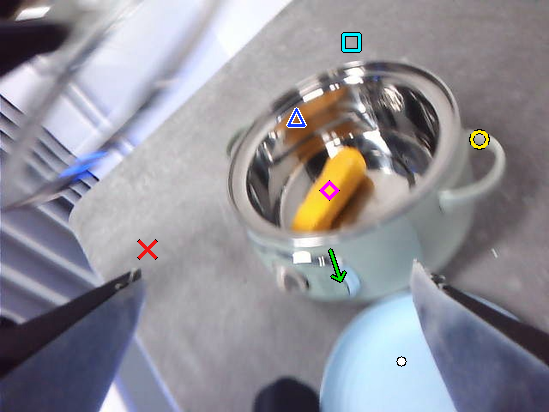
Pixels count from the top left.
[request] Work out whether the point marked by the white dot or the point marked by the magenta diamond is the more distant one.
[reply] The point marked by the magenta diamond.
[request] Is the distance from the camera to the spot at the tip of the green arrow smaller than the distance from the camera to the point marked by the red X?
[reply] Yes.
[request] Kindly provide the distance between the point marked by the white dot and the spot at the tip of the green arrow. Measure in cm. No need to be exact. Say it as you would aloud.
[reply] Ten centimetres.
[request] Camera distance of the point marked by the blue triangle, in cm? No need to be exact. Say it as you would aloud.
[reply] Forty-six centimetres.
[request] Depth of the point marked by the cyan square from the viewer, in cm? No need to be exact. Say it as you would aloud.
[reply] Seventy-three centimetres.
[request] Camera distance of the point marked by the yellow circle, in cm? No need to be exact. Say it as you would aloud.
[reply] Thirty-three centimetres.
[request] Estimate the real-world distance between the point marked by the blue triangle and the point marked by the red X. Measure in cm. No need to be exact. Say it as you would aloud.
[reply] Thirty-three centimetres.
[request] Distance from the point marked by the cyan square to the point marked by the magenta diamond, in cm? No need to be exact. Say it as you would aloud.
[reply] Forty-three centimetres.
